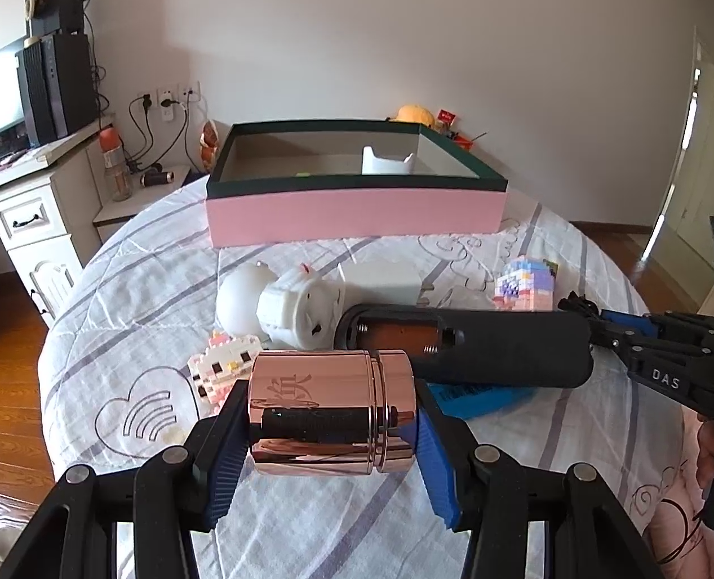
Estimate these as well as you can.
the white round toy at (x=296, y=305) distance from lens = 17 centimeters
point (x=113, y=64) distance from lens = 86 centimeters
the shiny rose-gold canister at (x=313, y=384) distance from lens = 10 centimeters
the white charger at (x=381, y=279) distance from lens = 20 centimeters
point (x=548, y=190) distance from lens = 177 centimeters
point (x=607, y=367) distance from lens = 20 centimeters
